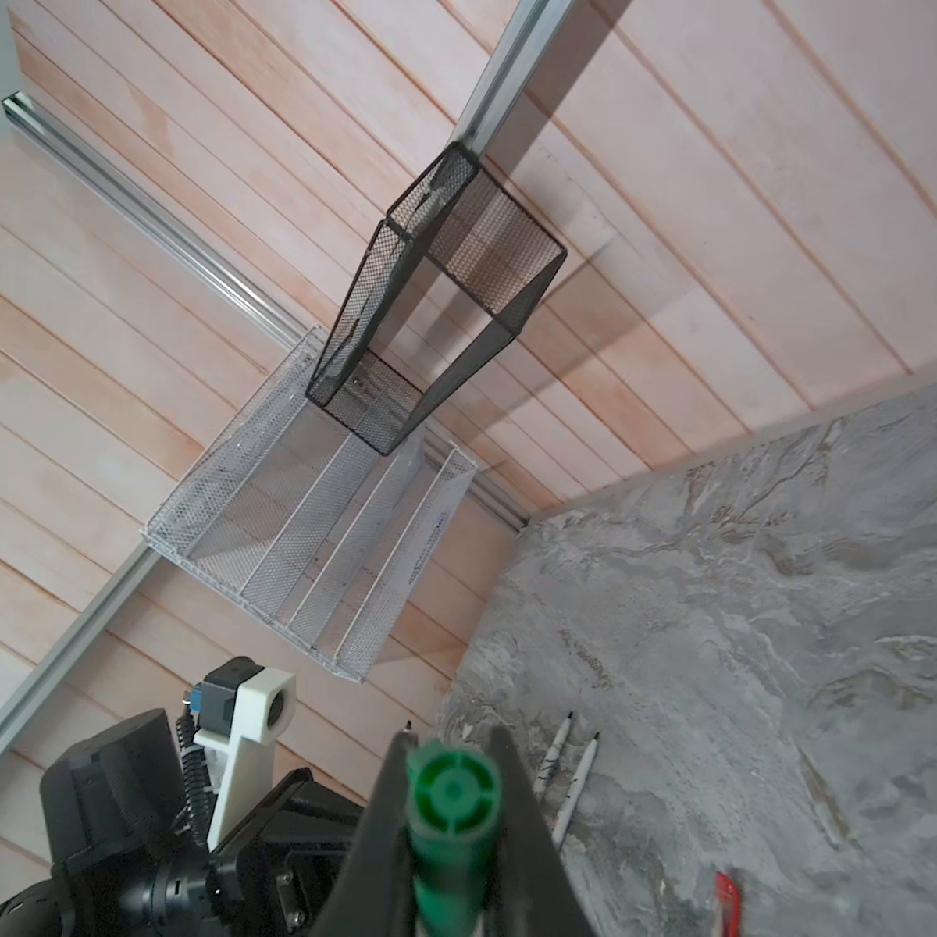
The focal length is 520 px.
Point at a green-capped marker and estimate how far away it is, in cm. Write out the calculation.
Pixel: (454, 808)
Endpoints: (410, 839), (496, 839)
Size in pixels = 496 - 410 = 86 px
Actual size ≈ 1.0 cm
Depth = focal length · actual size / size in pixels = 520 · 1.0 / 86 = 6.0 cm
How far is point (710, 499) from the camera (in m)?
0.52
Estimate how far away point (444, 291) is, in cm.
64.3
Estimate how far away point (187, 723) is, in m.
0.32
